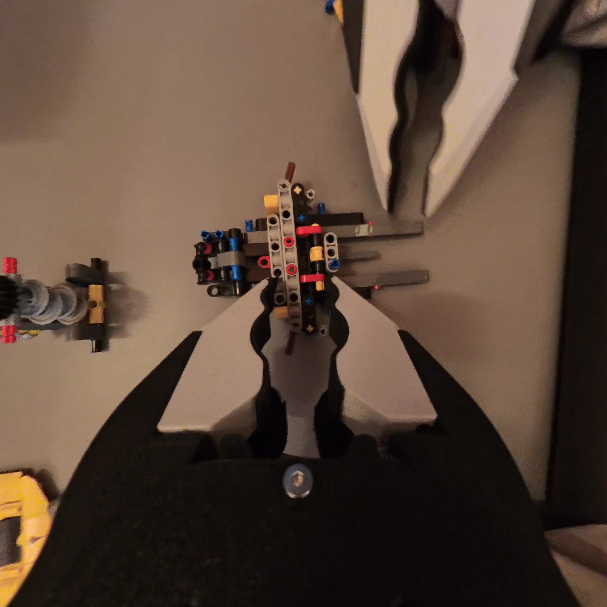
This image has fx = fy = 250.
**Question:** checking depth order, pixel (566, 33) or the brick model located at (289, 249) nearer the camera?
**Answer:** The brick model located at (289, 249) is closest.

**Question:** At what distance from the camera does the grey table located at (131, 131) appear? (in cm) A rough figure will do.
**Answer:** It's roughly 17 cm from the lens.

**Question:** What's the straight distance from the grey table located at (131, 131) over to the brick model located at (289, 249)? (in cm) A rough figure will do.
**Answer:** I get 14 cm.

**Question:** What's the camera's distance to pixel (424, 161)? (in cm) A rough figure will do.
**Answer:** Approximately 19 cm.

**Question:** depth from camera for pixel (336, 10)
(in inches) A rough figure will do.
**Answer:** About 7 in.

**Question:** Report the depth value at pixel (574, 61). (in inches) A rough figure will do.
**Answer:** Looks like 8 in.

